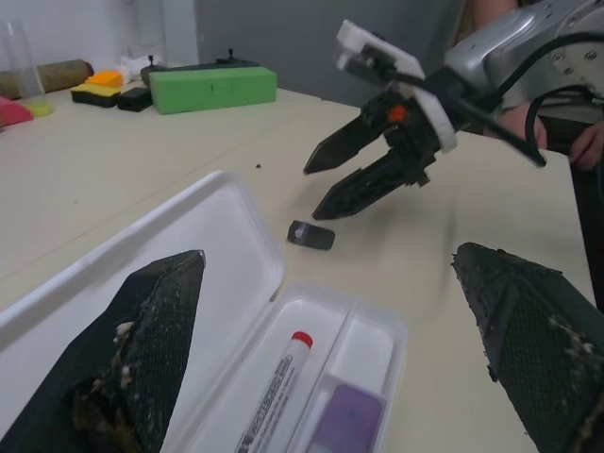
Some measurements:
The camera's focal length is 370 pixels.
Could you estimate how far the spot at x=372, y=122 is from the camera?
Answer:
Approx. 11.3 inches.
Could you estimate how far the spot at x=510, y=133 is from the camera?
Answer:
Approx. 9.2 inches.
Could you estimate how far the spot at x=281, y=417 is from the camera?
Answer:
Approx. 7.7 inches.
Could you estimate how far the spot at x=326, y=339 is from the camera?
Answer:
Approx. 9.3 inches.
Could you estimate how far the spot at x=147, y=367 is from the camera?
Answer:
Approx. 2.6 inches.
Could you estimate how far the spot at x=82, y=106 is from the camera?
Answer:
Approx. 22.8 inches.
The spot at x=565, y=25: more than 6 inches from the lens or not?
Answer:
Yes.
I'd like to know the distance between the spot at x=565, y=25 and the spot at x=326, y=339.
Answer:
Approx. 9.6 inches.
